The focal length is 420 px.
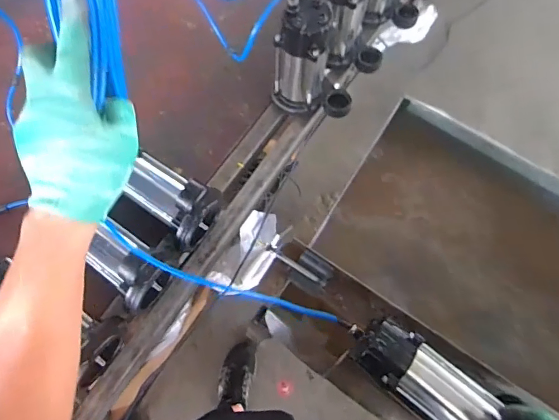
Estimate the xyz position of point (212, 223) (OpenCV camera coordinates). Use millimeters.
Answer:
(-126, 24, 773)

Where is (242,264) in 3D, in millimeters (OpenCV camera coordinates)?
(-125, 169, 1360)

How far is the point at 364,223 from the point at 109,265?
0.783 metres

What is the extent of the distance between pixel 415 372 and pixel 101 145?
0.545 metres

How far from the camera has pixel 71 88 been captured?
0.300 m

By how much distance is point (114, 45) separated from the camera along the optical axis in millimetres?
337

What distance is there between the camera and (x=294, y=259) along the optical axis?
76.3cm

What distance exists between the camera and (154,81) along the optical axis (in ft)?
2.780

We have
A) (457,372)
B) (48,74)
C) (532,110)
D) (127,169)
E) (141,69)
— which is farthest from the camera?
(532,110)

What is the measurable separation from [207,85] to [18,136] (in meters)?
0.596

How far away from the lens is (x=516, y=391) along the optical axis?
2.372 ft

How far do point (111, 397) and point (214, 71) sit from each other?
0.658m

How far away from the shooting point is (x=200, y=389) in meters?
1.370

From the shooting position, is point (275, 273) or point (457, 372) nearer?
point (457, 372)

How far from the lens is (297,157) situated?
5.102 ft

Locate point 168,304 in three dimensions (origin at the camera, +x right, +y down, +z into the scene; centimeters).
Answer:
(-19.7, 16.3, 74.3)

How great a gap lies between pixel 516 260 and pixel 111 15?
3.343ft

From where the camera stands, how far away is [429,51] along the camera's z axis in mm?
1929

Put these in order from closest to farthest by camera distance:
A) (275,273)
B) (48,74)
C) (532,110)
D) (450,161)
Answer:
(48,74) → (275,273) → (450,161) → (532,110)

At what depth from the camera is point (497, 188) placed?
102.3 cm

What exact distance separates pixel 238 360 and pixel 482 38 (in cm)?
176.0

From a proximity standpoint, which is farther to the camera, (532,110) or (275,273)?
(532,110)

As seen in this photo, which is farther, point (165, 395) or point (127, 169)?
point (165, 395)
